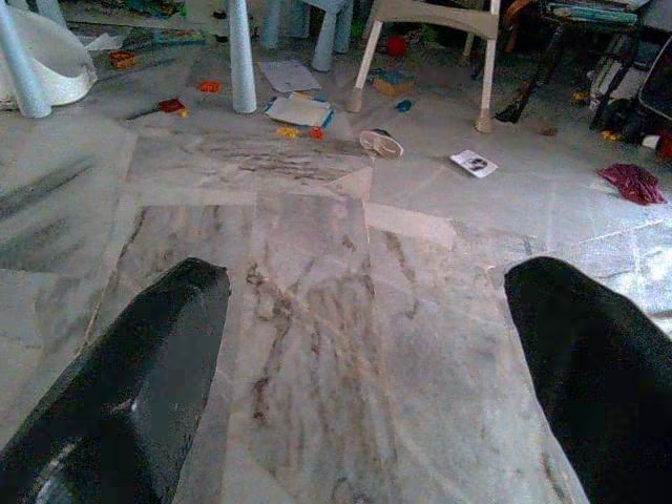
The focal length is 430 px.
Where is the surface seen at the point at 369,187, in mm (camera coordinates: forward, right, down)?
(1320, 98, -188)

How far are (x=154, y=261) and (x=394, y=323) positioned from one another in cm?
58.2

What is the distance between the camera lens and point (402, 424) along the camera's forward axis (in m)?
0.827

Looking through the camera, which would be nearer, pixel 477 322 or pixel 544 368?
pixel 544 368

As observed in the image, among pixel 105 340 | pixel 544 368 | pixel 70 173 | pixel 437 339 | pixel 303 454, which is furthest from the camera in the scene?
pixel 70 173

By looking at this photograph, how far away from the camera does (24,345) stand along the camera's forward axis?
0.838 m

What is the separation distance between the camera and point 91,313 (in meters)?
0.900

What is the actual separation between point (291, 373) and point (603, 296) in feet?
2.766

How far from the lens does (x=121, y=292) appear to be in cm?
94.3

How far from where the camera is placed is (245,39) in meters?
1.342

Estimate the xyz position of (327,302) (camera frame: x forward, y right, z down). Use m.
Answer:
(0.997, -0.024, 0.127)

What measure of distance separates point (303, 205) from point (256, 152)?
28.5 centimetres

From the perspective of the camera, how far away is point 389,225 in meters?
1.214

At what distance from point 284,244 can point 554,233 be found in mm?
819

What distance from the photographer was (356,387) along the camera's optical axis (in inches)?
34.11

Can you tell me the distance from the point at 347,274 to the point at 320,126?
67.6 centimetres

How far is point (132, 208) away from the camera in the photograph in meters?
1.126

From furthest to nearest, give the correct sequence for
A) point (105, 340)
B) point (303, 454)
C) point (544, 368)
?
point (303, 454), point (544, 368), point (105, 340)

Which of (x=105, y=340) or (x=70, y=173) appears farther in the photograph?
(x=70, y=173)

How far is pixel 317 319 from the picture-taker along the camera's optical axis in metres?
0.962

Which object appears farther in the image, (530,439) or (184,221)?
(184,221)

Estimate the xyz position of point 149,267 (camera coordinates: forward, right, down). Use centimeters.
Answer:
(100.0, -44.0, 4.4)

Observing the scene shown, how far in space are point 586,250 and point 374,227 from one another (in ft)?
2.091
